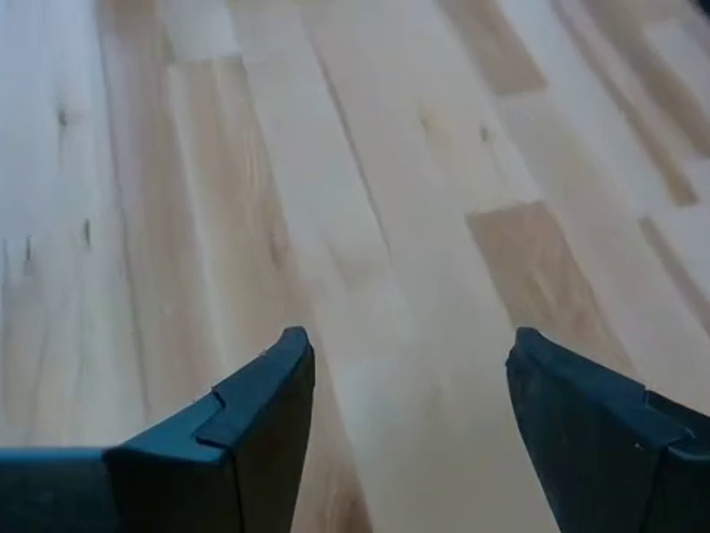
Between point (556, 324) and point (262, 162), the one that lies farther from the camera is point (262, 162).
The distance separating point (22, 437) and point (556, 324) is roughly 23.4 centimeters.
How much farther point (411, 194) is than point (361, 404) from the camera: 5.0 centimeters.
Point (309, 504) has a depth from the camera of 18.5 centimeters.
The distance from point (27, 243) to point (361, 404) is 17.6 centimeters.
Seen from the camera, point (22, 437) lies at a depth of 19.2 centimeters.
The depth of point (27, 243) is 23.0 centimeters.
